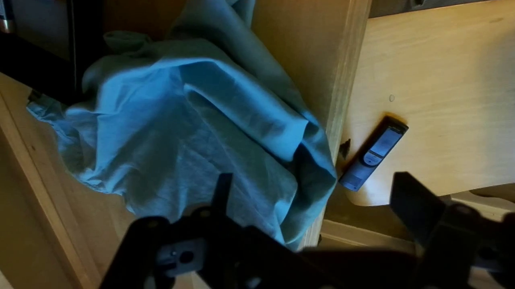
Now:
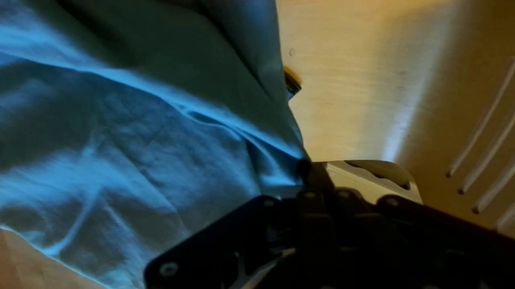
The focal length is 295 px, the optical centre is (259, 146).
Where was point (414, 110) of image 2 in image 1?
out of view
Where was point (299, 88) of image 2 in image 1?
[406, 128]
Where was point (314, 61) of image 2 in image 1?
[415, 100]
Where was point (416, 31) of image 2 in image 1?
out of view
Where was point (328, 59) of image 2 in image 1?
[429, 95]
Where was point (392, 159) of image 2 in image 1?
out of view
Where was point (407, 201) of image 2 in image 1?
on the gripper
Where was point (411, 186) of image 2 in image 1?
out of view
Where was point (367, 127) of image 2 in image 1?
[491, 150]
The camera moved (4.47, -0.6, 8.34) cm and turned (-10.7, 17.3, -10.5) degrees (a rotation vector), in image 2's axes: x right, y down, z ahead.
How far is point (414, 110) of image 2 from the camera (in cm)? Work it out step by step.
Same point in image 1: out of view, so can't triangulate
Depth by eye ≈ 54.9 cm
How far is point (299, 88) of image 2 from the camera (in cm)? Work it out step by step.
Same point in image 1: (406, 128)
Lens distortion: small
With the camera's turn undone = (406, 128) rotated by (10.7, -17.3, 10.5) degrees = (314, 93)
Shift in x = 314 - 299 = 15 px
Pixels from centre = 314 - 259 = 55 px
Depth = (focal length × move right - pixels from centre × move ahead) / shift = (295 × 4.47 - 55 × 8.34) / 15 = (1318.65 - 458.7) / 15 = 859.95 / 15 = 57.3 cm
